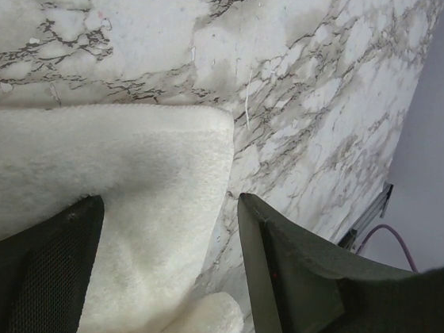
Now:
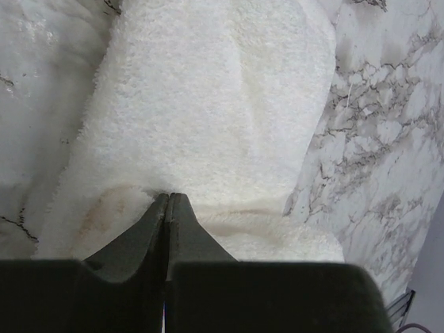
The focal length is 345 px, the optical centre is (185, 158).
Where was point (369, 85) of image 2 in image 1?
[277, 78]
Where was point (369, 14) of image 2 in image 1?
[249, 11]
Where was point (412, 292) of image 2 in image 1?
[391, 186]
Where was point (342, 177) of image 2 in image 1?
[266, 178]
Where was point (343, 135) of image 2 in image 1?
[253, 147]
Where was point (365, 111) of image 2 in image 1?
[279, 104]
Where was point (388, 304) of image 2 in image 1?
[363, 210]
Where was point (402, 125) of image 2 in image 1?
[341, 76]
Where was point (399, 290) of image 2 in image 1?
[375, 193]
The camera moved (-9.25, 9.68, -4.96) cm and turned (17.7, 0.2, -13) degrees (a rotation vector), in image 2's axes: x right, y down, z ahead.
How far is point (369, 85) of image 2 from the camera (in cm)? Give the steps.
Same point in image 1: (277, 78)
Lens distortion: small
With the camera's turn undone = (277, 78) rotated by (-17.7, -0.2, 13) degrees = (278, 207)
Parallax in y = 207 - 85 = 122 px
Pixels from centre = 207 - 158 = 49 px
Depth = (focal length × move down - pixels from centre × move ahead) / parallax = (345 × 9.68 - 49 × (-4.96)) / 122 = (3339.6 - (-243.04)) / 122 = 3582.64 / 122 = 29.4 cm
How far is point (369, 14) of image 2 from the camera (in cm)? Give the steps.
Same point in image 1: (249, 11)
Lens distortion: small
With the camera's turn undone = (249, 11) rotated by (-17.7, -0.2, 13) degrees = (261, 141)
Parallax in y = 141 - 14 = 127 px
Pixels from centre = 141 - 158 = -17 px
Depth = (focal length × move down - pixels from centre × move ahead) / parallax = (345 × 9.68 - (-17) × (-4.96)) / 127 = (3339.6 - 84.32) / 127 = 3255.28 / 127 = 25.6 cm
